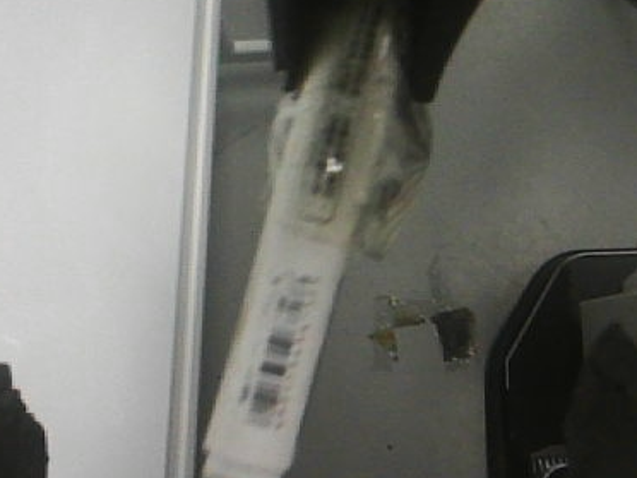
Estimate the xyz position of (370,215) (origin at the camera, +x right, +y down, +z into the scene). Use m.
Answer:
(0.009, -0.004, 0.148)

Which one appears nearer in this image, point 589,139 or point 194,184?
point 194,184

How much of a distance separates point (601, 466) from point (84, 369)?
11.84 inches

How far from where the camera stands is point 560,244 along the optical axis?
40.31 inches

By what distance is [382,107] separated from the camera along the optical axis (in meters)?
0.145

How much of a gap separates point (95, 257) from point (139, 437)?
0.085 m

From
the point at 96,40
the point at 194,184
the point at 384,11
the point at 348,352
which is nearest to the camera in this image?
the point at 384,11

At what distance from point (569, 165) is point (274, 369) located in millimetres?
971

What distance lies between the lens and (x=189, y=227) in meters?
0.434

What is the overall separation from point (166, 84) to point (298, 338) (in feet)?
1.058

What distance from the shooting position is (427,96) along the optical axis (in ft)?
0.508

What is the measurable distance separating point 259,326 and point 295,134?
3.4cm

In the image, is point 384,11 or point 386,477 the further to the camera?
point 386,477

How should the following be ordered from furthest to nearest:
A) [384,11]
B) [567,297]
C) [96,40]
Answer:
[567,297]
[96,40]
[384,11]

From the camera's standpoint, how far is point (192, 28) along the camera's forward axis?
460 mm

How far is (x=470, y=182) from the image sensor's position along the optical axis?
106.8cm

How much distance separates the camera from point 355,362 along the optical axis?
1003 millimetres

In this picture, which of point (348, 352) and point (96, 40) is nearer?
point (96, 40)

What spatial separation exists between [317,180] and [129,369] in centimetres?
27.1

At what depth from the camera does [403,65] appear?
146 millimetres

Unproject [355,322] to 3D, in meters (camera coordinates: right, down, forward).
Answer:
(0.045, 0.102, 1.023)

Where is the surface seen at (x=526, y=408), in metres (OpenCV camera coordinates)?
(0.215, 0.175, 0.878)

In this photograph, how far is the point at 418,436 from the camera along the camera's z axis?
96.0 cm
